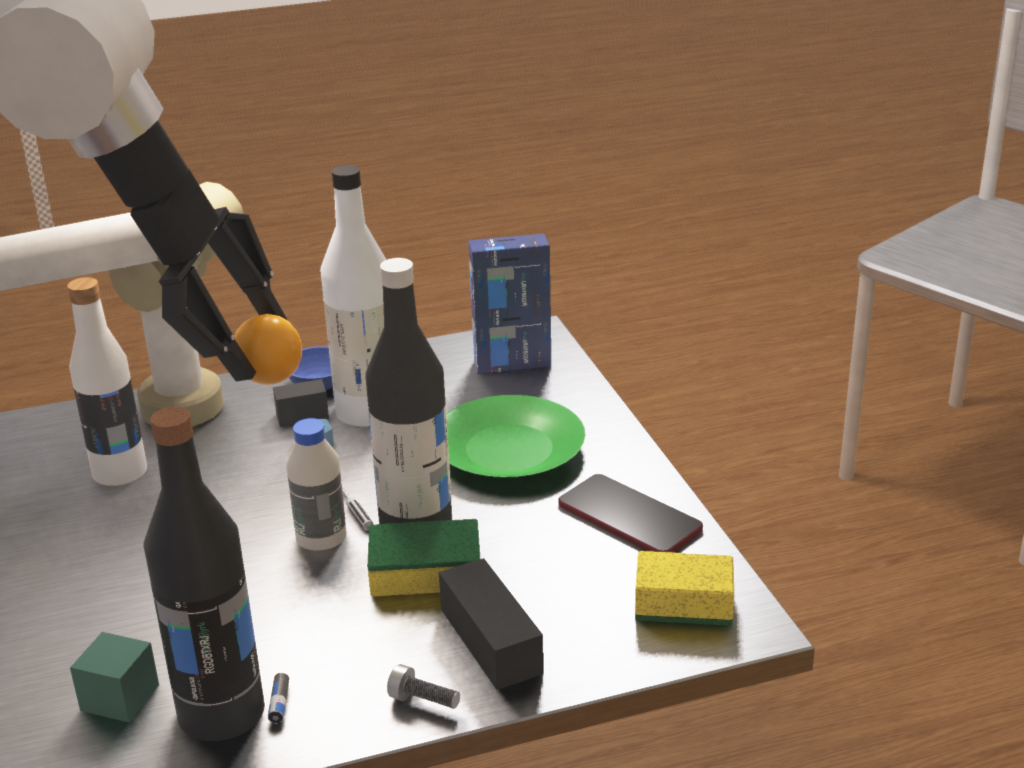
what is distance of the plate at pixel (512, 435) to the camera
Give it in meters.
=> 1.61 m
Range to the bolt at pixel (419, 688)? Give it in meters.
=> 1.23 m
How far is the bottle at pixel (351, 298) from where the picture was taken? Give it in meters.
=> 1.56 m
The surface at (1, 118) and the surface at (243, 378): which one is nearer to the camera?
=> the surface at (243, 378)
